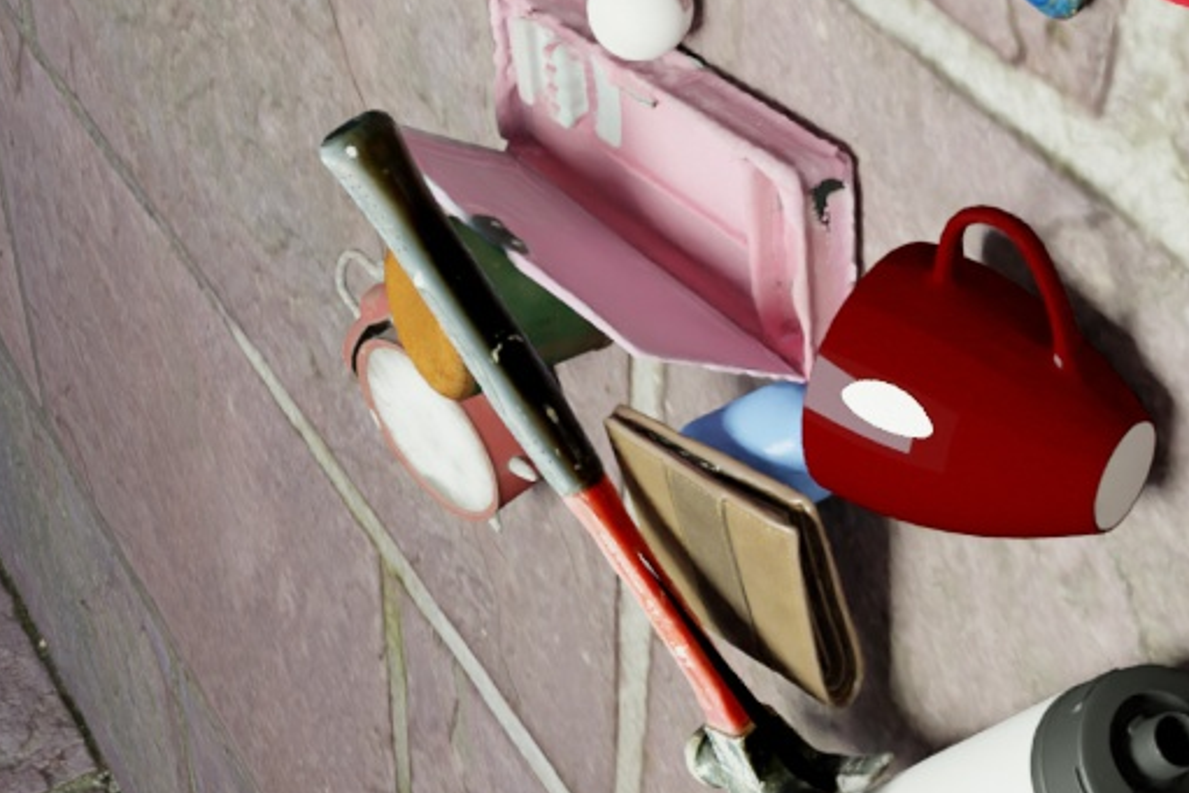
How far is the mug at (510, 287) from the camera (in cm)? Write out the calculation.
Edges: (423, 378), (572, 309)
Physical size: about 7.7 cm
Apparent size = sqrt((572 - 423)^2 + (378 - 309)^2) = 164 px
Focal length: about 2140 px
Distance = focal length * physical size / apparent size = 2140 * 7.7 / 164 = 100.5 cm
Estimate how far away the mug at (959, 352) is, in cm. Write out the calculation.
Edges: (802, 427), (1155, 427)
Physical size: about 10.8 cm
Apparent size = 1155 - 802 = 353 px
Distance = focal length * physical size / apparent size = 2140 * 10.8 / 353 = 65.5 cm
